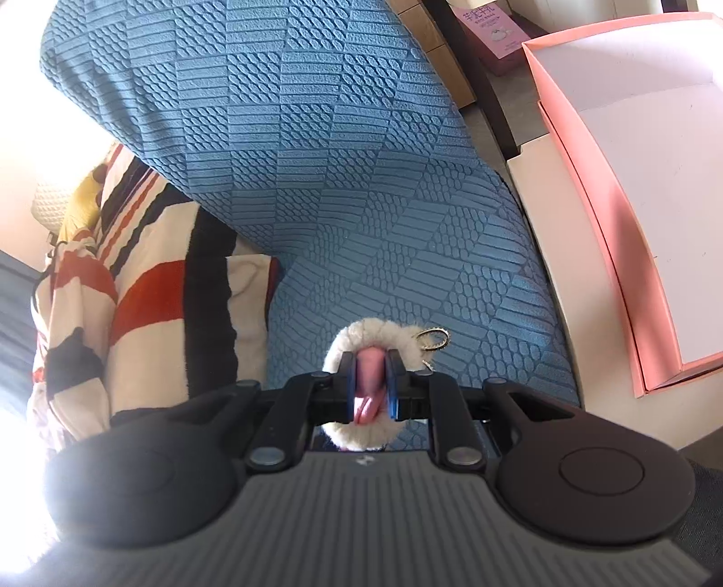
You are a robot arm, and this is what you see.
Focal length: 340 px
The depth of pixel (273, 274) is forty-nine centimetres.
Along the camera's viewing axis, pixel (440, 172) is thirty-eight centimetres out.
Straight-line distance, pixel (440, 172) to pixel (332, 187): fourteen centimetres.
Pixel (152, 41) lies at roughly twenty-three centimetres from the camera.
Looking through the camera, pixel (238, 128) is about thirty-three centimetres away.
